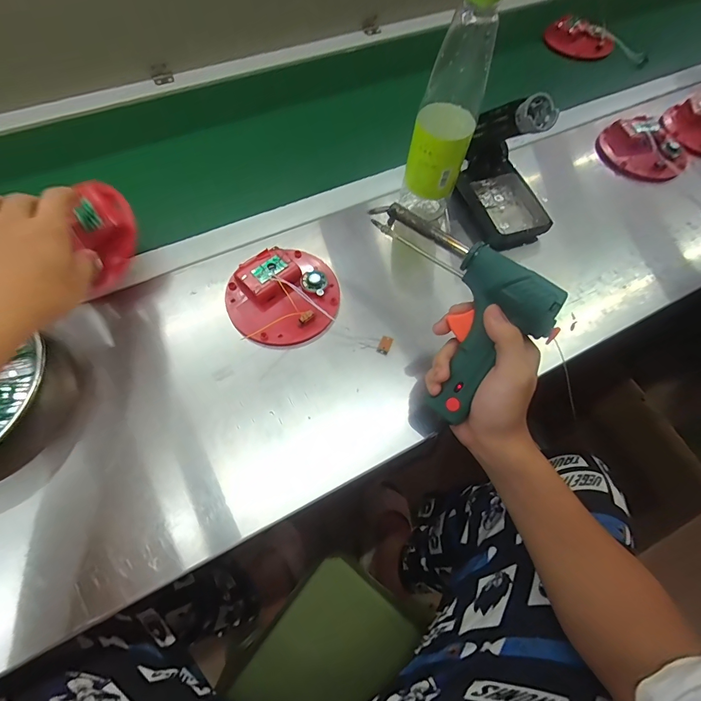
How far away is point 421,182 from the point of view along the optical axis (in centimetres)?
43.4

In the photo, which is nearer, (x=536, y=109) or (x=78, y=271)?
(x=78, y=271)

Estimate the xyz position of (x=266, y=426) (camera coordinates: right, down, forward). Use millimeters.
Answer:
(-80, 72, 360)

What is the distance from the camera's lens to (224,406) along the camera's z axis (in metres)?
0.360

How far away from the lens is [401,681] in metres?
0.400

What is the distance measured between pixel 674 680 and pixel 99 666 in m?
0.502

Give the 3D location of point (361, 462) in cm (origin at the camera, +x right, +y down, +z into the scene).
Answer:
(1.1, 10.6, 35.9)

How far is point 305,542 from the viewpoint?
80.4 centimetres

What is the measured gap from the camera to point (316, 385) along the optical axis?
0.377 meters

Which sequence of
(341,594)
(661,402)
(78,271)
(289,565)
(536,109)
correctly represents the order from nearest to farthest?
(78,271)
(536,109)
(341,594)
(289,565)
(661,402)

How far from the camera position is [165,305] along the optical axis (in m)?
0.415

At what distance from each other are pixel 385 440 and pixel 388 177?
1.099ft

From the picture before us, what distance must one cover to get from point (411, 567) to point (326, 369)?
0.480m

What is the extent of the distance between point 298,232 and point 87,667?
51.4cm

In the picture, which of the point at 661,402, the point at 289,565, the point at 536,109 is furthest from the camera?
the point at 661,402

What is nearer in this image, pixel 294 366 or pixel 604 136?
pixel 294 366

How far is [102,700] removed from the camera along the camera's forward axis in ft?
1.163

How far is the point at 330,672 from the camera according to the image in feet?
1.597

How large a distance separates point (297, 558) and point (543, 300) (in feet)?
2.411

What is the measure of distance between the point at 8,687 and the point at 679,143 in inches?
40.88

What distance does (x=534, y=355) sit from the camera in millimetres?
322

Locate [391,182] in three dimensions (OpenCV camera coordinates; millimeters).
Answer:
(53, -217, 490)

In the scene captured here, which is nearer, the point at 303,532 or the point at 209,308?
the point at 209,308
